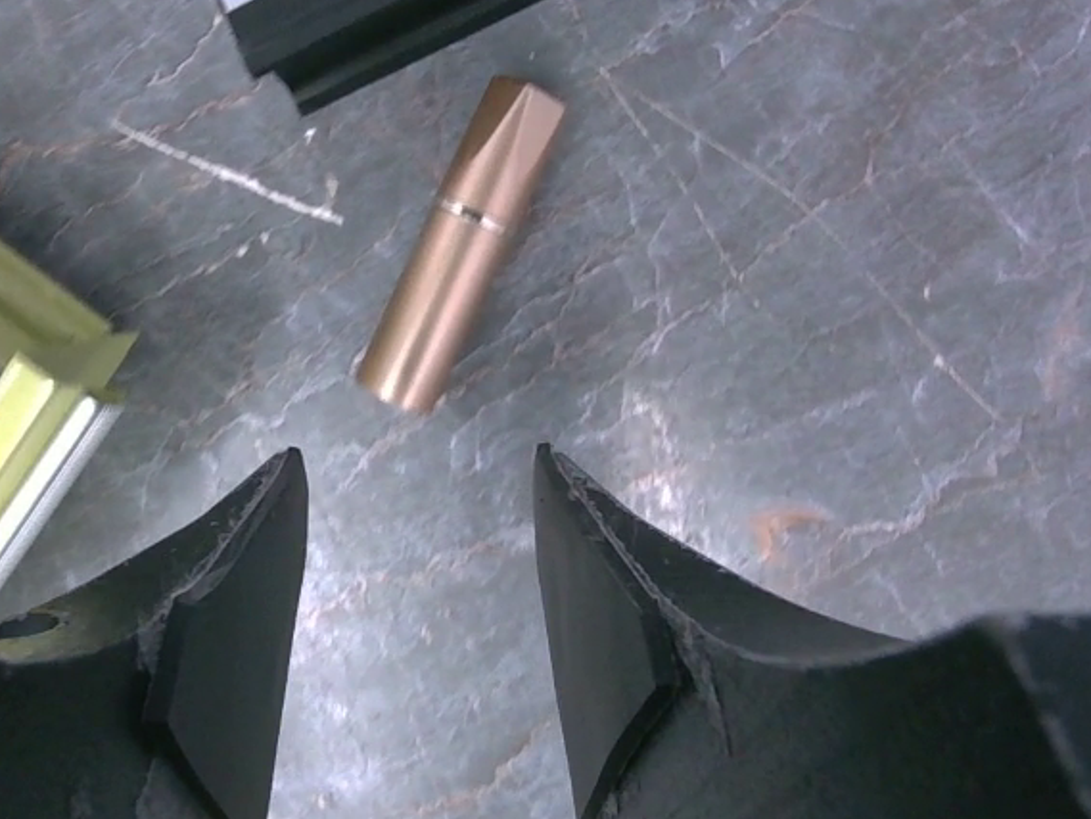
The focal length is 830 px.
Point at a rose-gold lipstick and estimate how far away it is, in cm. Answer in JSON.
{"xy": [480, 211], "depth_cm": 19.0}
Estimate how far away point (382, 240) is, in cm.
21.3
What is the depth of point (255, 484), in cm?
12.4
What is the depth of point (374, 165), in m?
0.212
